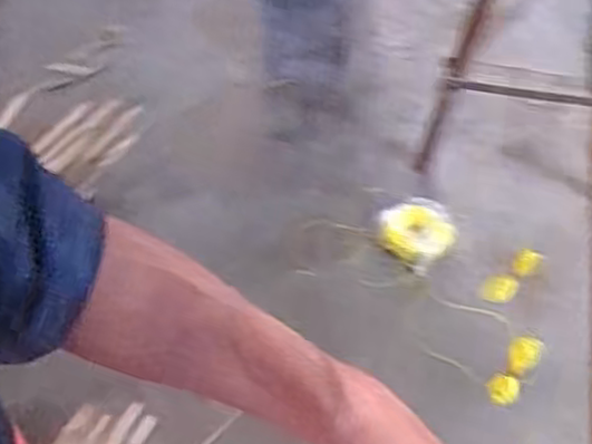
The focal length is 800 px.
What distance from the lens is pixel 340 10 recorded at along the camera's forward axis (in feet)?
5.64

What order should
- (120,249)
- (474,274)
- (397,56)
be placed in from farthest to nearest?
1. (397,56)
2. (474,274)
3. (120,249)

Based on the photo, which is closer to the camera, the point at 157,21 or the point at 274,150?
the point at 274,150

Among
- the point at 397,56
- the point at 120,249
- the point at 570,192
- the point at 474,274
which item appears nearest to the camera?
the point at 120,249

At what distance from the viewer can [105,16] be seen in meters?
2.00

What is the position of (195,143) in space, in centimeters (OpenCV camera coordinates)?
(-21.9, -17.1, 174.6)

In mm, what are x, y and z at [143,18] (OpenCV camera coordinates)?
(-372, -495, 1952)

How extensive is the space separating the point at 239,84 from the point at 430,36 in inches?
19.87

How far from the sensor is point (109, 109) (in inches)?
67.99

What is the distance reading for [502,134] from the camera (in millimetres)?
1709

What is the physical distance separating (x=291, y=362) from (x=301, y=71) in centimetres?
146.3

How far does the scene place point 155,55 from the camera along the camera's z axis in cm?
189.6

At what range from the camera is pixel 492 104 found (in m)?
1.72

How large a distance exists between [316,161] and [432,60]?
39.3 centimetres

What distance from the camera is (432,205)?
158.7 centimetres

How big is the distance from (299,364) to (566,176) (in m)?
1.41

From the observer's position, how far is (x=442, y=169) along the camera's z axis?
1761 mm

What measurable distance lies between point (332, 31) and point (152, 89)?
0.44 metres

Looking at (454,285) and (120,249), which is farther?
(454,285)

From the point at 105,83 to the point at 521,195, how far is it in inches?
36.65

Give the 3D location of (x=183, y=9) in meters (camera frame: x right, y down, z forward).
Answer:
(-0.270, -0.510, 1.923)

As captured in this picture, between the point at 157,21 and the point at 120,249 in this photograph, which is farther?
the point at 157,21

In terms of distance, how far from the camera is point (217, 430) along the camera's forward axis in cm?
135.8
